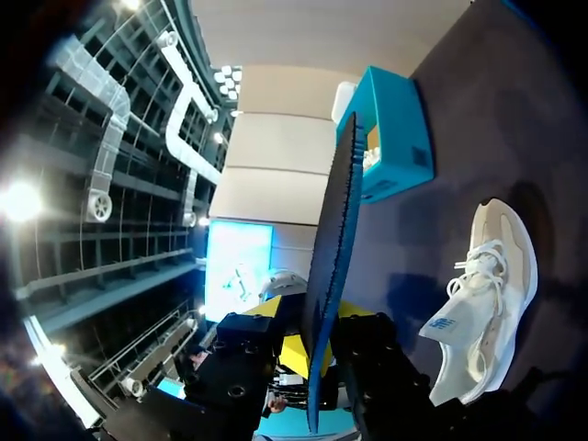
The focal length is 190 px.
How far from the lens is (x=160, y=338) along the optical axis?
13.516ft

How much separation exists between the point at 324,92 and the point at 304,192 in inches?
45.47

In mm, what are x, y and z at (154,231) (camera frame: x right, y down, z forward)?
(-4575, 152, 4506)

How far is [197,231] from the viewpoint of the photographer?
241.88 inches

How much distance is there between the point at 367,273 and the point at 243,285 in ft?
4.644

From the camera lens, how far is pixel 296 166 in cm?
219.3

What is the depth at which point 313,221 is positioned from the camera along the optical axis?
78.28 inches

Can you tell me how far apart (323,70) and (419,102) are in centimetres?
149.6

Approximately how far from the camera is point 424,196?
1.248 ft

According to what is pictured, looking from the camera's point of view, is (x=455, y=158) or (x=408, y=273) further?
(x=408, y=273)

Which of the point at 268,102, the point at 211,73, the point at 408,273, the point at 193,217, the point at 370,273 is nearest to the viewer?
the point at 408,273

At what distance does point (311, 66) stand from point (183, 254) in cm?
691.0

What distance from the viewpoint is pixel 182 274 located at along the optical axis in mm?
5385

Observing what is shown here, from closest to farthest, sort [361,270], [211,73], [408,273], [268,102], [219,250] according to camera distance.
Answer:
[408,273]
[361,270]
[219,250]
[268,102]
[211,73]

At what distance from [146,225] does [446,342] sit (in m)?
6.129

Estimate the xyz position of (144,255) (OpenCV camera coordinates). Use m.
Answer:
(-4.697, 0.865, 4.096)

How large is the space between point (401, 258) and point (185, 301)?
7674 millimetres

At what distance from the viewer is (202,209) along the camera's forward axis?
626.2cm

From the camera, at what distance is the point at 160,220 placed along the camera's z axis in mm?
4730

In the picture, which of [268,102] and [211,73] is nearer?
[268,102]

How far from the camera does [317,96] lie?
181.0 cm

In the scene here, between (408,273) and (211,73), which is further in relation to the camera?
(211,73)

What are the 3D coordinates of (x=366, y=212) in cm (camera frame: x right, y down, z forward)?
(22.9, -5.2, 72.3)
